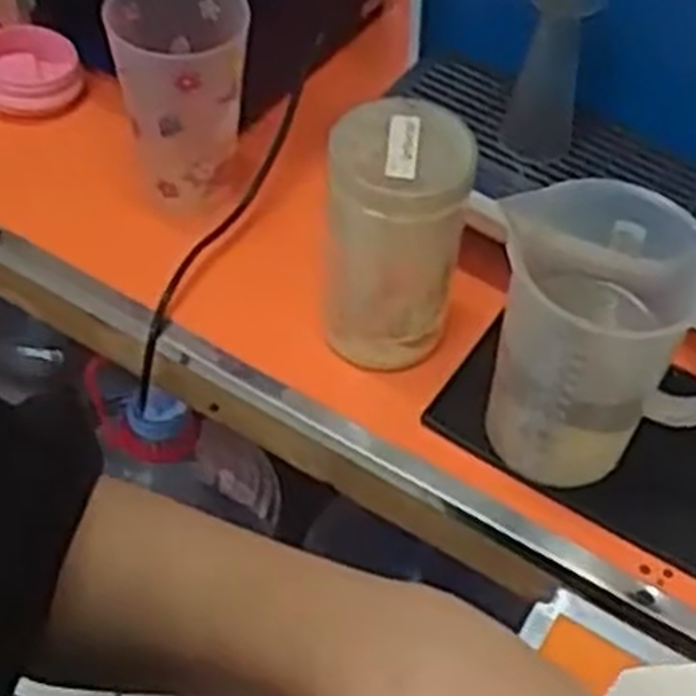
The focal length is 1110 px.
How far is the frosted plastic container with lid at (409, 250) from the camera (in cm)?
72.4
